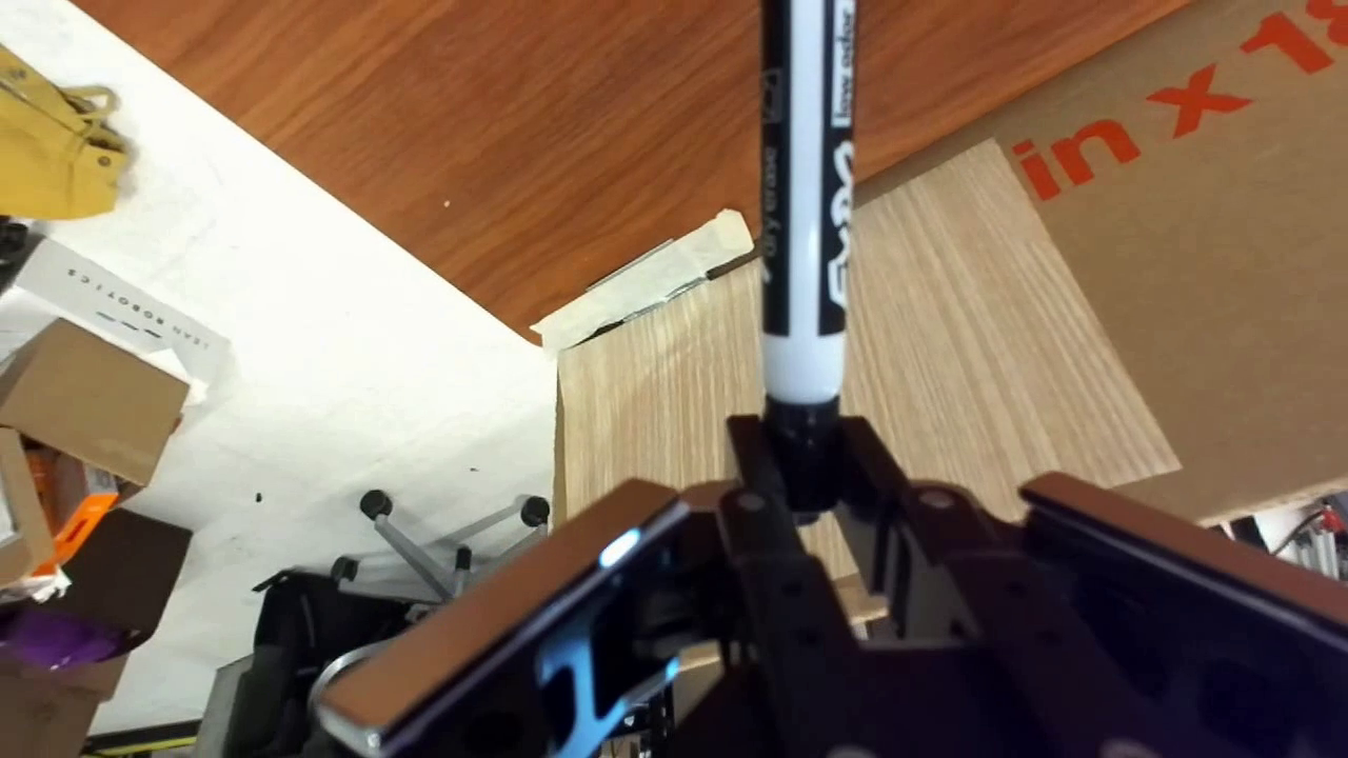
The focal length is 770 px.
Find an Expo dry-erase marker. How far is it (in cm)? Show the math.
Position in the image: (806, 211)
Endpoints: (760, 256), (848, 256)
Apparent size = 848 − 760 = 88 px
Real size ≈ 1.7 cm
Distance = focal length × real size / apparent size = 770 × 1.7 / 88 = 14.9 cm
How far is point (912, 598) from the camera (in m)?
0.123
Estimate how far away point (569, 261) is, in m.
0.333
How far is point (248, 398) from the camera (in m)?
1.446
